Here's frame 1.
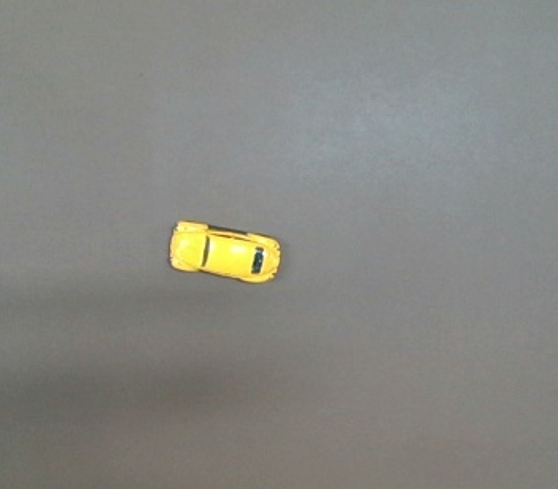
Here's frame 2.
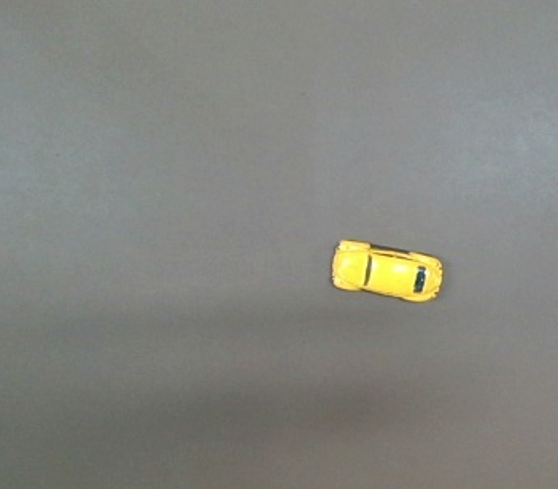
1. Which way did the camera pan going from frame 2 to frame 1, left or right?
right
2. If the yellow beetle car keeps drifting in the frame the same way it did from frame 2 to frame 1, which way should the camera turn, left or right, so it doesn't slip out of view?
left
